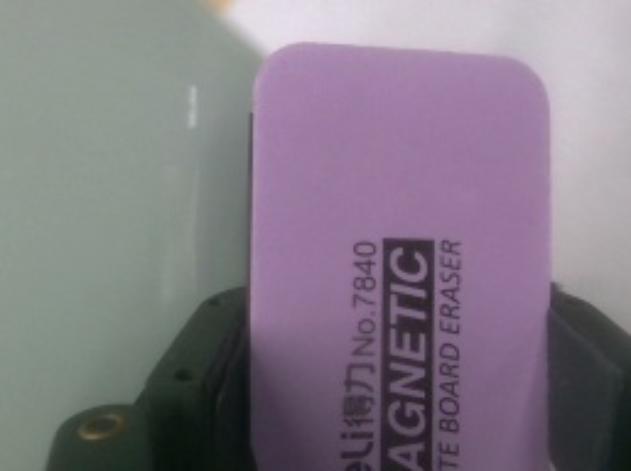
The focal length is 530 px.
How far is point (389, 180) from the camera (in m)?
0.079
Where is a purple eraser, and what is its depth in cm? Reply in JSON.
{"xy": [398, 300], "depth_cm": 7.7}
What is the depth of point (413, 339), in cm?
7.7
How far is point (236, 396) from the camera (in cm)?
7.4
